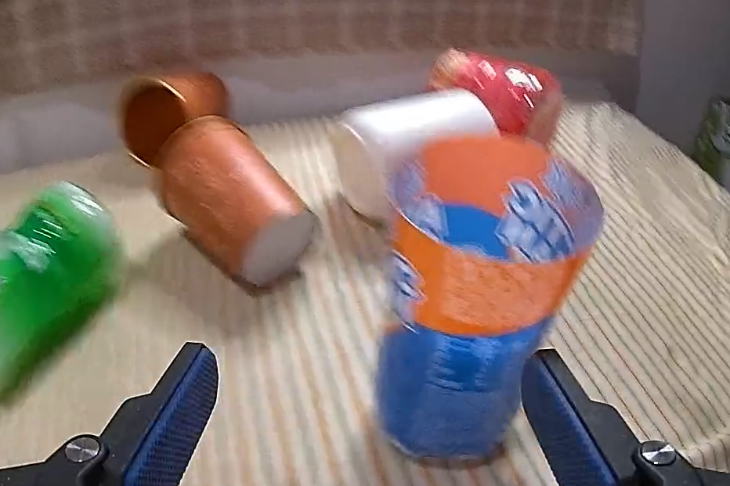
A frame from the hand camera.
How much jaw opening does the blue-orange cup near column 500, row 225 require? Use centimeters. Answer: About 5.0 cm across.
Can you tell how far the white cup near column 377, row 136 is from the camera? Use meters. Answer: Estimated at 0.284 m.
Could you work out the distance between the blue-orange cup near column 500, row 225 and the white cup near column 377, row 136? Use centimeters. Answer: About 13.8 cm apart.
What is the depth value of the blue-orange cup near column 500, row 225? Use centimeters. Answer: Roughly 16.3 cm.
